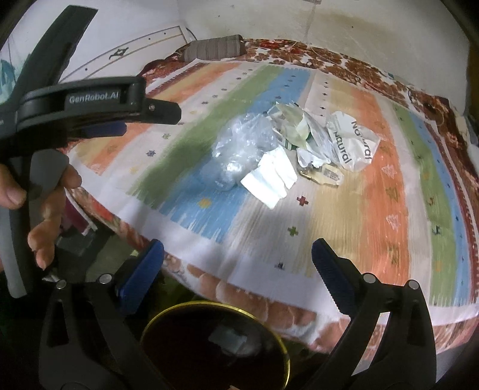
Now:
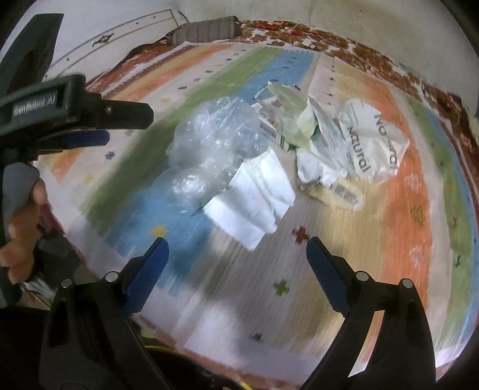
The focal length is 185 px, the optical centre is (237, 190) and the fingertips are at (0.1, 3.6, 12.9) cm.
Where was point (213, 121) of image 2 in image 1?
[244, 128]
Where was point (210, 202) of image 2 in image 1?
[245, 177]
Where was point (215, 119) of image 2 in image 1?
[245, 127]
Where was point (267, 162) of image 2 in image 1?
[279, 153]
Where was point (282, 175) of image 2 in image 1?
[289, 163]
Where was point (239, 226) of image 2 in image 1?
[263, 192]
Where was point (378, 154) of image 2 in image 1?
[356, 149]
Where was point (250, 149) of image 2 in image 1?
[268, 145]
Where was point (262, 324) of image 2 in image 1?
[282, 256]
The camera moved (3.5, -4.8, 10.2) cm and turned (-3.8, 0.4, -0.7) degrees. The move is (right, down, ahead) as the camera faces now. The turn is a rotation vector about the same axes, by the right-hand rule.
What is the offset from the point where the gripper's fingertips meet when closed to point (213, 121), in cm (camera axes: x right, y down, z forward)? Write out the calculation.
In image 1: (244, 128)
Lens distortion: small
Corrected for the turn = (244, 128) rotated by (3.8, -0.4, 0.7) degrees = (244, 114)
Shift in x = 244 - 213 = 31 px
Pixels from centre = 244 - 237 = 7 px
Depth = (focal length * move right - pixels from centre * move ahead) / shift = (185 * 3.5 - 7 * 10.2) / 31 = (647.5 - 71.4) / 31 = 576.1 / 31 = 18.6 cm
Right of the camera ≈ -2.6 cm
Down from the camera ≈ -7.3 cm
From the fingertips = (right, down, depth) - fingertips = (-2.6, -7.3, 18.6) - (0.1, 3.6, 12.9) = (-2.7, -10.9, 5.7) cm
Between the fingers? no
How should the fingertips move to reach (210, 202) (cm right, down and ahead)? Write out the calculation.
In image 1: (245, 177)
Lens distortion: small
Corrected for the turn = (245, 177) rotated by (3.8, -0.4, 0.7) degrees = (244, 165)
Shift in y = 165 - 202 = -37 px
Pixels from centre = 165 - 190 = -25 px
Depth = (focal length * move down - pixels from centre * move ahead) / shift = (185 * (-4.8) - (-25) * 10.2) / (-37) = (-888 - (-255)) / (-37) = -633 / (-37) = 17.1 cm
Right of the camera = (x - centre x) * depth / focal length = (210 - 237) * 17.1 / 185 = -2.5 cm
Down from the camera = (y - centre y) * depth / focal length = (202 - 190) * 17.1 / 185 = 1.1 cm
From the fingertips = (right, down, depth) - fingertips = (-2.5, 1.1, 17.1) - (0.1, 3.6, 12.9) = (-2.6, -2.5, 4.2) cm
Between the fingers? no
